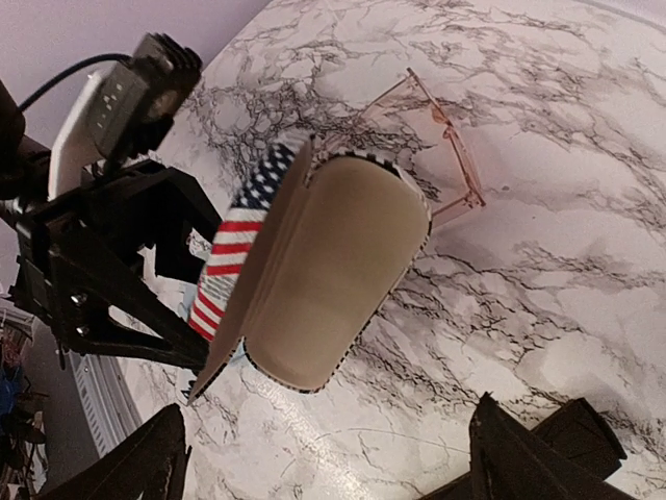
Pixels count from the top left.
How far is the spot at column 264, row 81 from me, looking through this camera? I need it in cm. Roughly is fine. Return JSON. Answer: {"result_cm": 48}
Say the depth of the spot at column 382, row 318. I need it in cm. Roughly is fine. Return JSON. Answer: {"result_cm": 27}
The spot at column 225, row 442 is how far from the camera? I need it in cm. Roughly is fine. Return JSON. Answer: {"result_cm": 29}
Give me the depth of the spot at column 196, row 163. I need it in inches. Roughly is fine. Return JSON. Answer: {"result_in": 19}
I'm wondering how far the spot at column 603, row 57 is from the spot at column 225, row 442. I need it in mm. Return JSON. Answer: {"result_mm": 519}
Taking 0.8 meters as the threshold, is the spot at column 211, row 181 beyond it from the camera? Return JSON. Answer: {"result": false}
